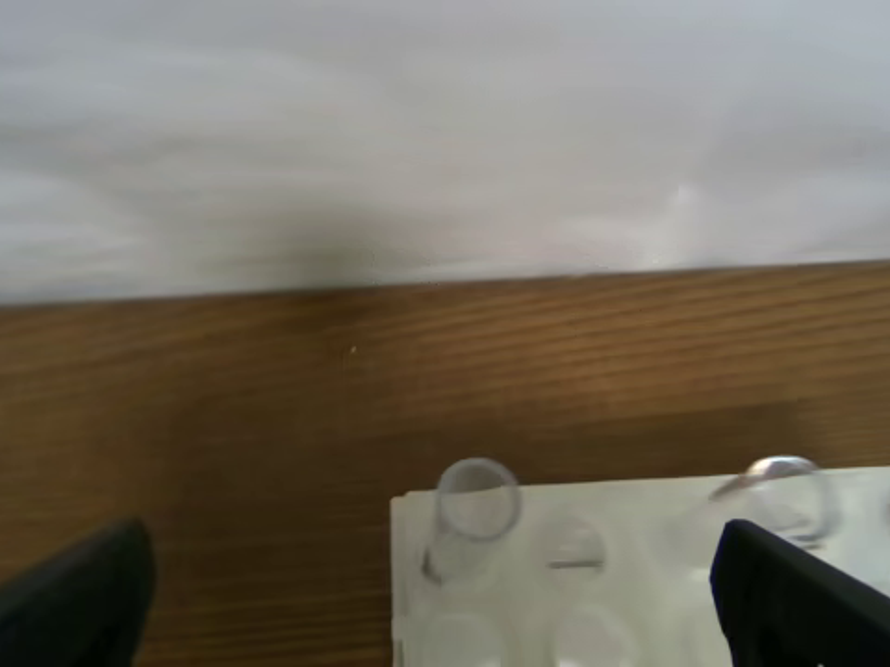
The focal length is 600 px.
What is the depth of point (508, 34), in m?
0.21
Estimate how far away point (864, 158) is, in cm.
26.3
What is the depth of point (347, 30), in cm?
20.4
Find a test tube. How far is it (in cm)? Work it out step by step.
Pixel: (475, 499)
Edges: (435, 515), (510, 529)
Span in pixels = sqrt((510 - 435)^2 + (529 - 515)^2) = 76 px
True span ≈ 1.9 cm
Distance = focal length * true span / span in pixels = 600 * 1.9 / 76 = 15.0 cm
